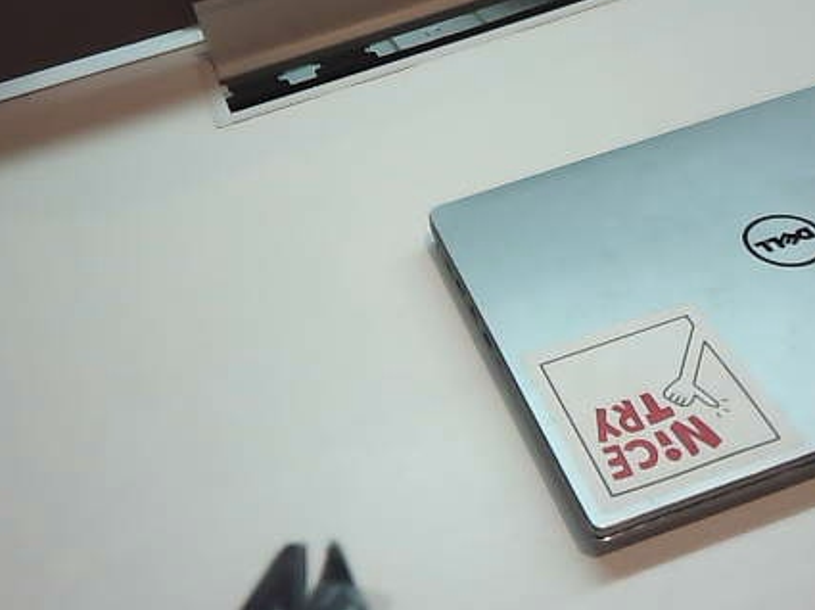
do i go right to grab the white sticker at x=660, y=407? yes
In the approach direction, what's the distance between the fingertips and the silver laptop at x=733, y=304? 11.5 inches
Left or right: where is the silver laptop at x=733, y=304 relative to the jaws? right
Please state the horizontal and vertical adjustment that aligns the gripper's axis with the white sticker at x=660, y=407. right 4.9 inches, then down 7.0 inches
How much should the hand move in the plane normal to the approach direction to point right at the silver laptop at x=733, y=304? right 6.7 inches, then down 6.3 inches
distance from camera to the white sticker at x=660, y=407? 15.3 inches
